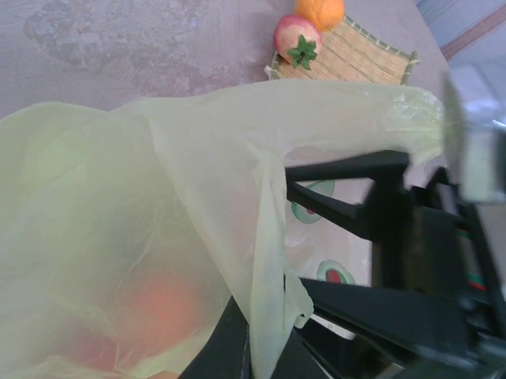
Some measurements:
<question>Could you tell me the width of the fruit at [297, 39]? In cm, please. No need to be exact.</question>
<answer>6 centimeters.</answer>
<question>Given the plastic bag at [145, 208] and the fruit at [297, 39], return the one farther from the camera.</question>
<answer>The fruit.</answer>
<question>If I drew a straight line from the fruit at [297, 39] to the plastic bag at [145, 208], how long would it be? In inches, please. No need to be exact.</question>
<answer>10 inches.</answer>
